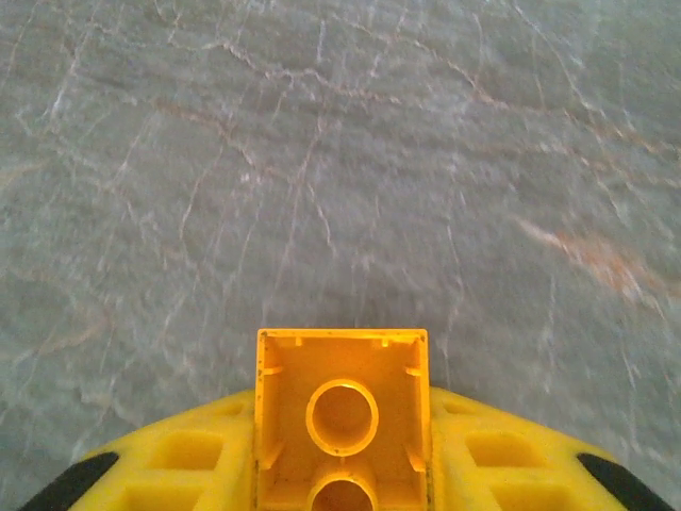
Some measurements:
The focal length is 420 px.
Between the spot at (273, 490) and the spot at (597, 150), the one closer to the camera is the spot at (273, 490).
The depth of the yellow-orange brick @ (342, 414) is 0.084 m.
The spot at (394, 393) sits 0.084 m from the camera.
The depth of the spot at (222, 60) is 0.117 m.
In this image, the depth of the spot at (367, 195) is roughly 0.108 m.
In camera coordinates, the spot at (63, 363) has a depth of 0.103 m.
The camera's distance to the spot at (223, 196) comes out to 0.109 m.
